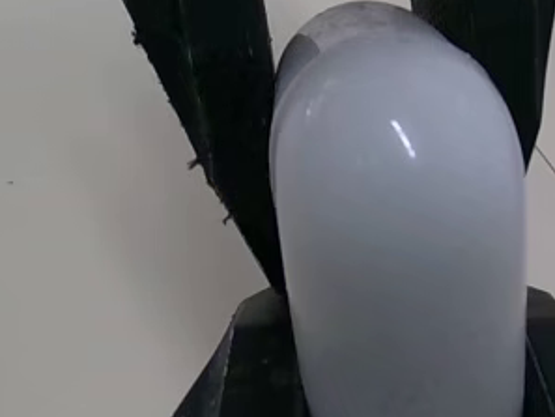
**Question:** What is the depth value of the spot at pixel (313, 64)? Round it.
**Answer:** 3 inches

**Question:** I'm wondering how far the spot at pixel (342, 88) is from the spot at pixel (524, 133). Round it.
**Answer:** 1 inch

**Question:** Depth to the spot at pixel (159, 6), please. Round it.
**Answer:** 3 inches

**Question:** camera to the spot at pixel (484, 171) distance pls
Round it.
**Answer:** 2 inches

**Question:** distance from camera to the spot at pixel (524, 133)? Round it.
**Answer:** 3 inches

